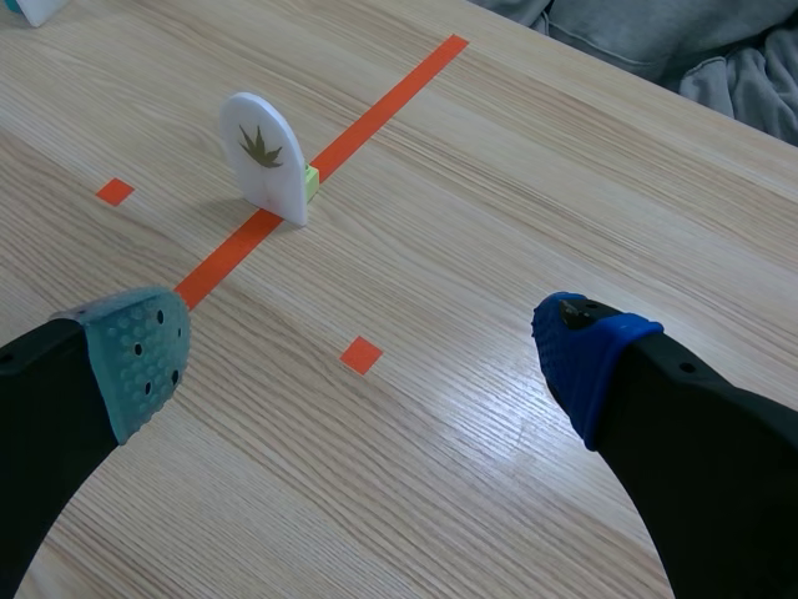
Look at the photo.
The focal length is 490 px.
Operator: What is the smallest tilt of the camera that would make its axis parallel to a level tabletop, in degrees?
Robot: 61 degrees
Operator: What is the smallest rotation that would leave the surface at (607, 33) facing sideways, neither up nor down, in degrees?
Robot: 41 degrees
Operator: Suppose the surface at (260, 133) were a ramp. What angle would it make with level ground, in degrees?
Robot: 83 degrees
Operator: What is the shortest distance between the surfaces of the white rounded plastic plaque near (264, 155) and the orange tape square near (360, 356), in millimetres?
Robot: 93 mm
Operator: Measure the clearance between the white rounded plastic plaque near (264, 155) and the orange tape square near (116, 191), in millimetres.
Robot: 80 mm
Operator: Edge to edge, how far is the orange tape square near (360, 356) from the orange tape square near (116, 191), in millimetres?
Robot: 199 mm
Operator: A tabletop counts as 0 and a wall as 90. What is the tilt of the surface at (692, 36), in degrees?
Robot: 84 degrees
